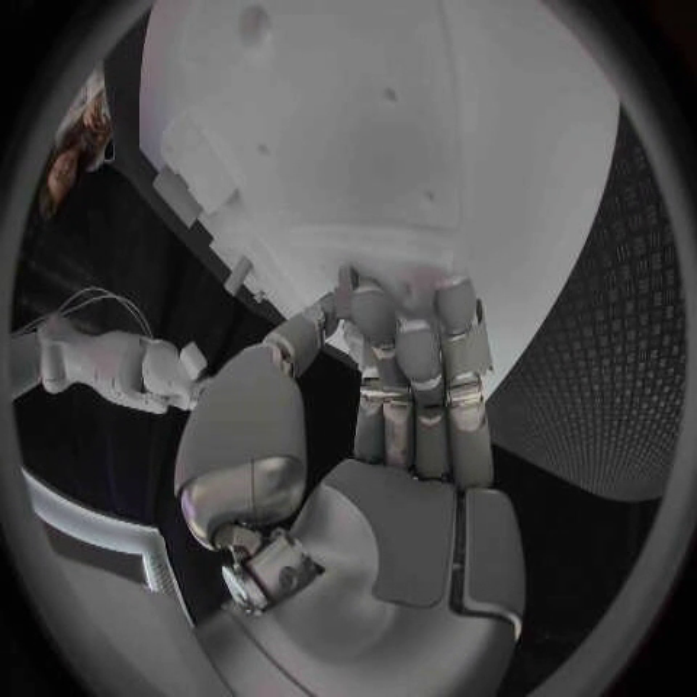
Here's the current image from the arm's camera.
How far is pixel 379,212 located from the board at 436,174?
A) 65 mm B) 30 mm
Answer: B)
Work out which of pixel 379,212 and the board at 436,174 is closer to the camera.
A) the board at 436,174 B) pixel 379,212
Answer: A)
the depth at pixel 251,282?
A) 583 mm B) 265 mm
Answer: B)
What's the depth to pixel 411,206?
A) 68 mm B) 127 mm
Answer: A)
Which is the more distant of pixel 430,289 and pixel 312,266?
A) pixel 430,289 B) pixel 312,266
Answer: B)
